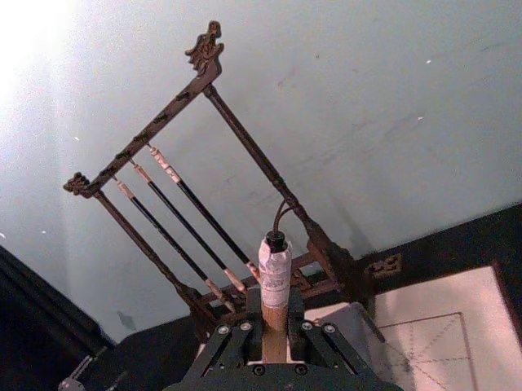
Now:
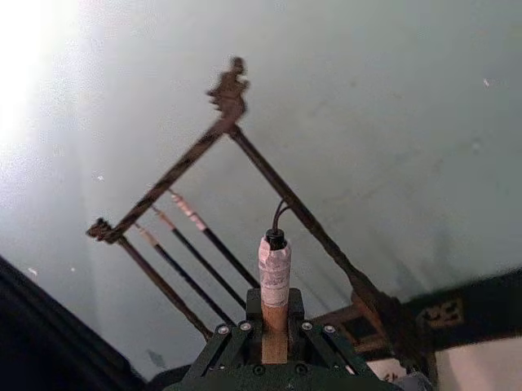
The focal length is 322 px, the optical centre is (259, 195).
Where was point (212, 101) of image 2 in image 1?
[189, 61]
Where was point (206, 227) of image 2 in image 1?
[180, 179]
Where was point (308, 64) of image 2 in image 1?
[279, 35]
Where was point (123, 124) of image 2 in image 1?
[100, 83]
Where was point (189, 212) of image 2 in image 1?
[165, 165]
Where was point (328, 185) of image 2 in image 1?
[293, 150]
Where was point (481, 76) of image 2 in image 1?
[426, 56]
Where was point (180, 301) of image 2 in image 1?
[153, 253]
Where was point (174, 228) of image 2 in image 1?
[150, 181]
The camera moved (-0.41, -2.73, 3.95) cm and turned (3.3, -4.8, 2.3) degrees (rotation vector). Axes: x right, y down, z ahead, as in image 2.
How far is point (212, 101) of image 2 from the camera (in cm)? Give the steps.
Match in image 1: (189, 61)
Lens distortion: small
Corrected for the turn = (189, 61) rotated by (-3.3, 4.8, -2.3) degrees = (213, 86)
Shift in y = 86 - 101 = -15 px
Pixels from centre = 86 - 195 = -109 px
Depth = (focal length · move down - pixels from centre · move ahead) / shift = (322 · (-2.73) - (-109) · 3.95) / (-15) = (-879.06 - (-430.55)) / (-15) = -448.51 / (-15) = 29.9 cm
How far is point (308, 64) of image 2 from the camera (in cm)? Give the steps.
Match in image 1: (279, 35)
Lens distortion: small
Corrected for the turn = (279, 35) rotated by (-3.3, 4.8, -2.3) degrees = (299, 55)
Shift in x = 299 - 308 = -9 px, too small to triangulate
Depth ≈ 34.9 cm
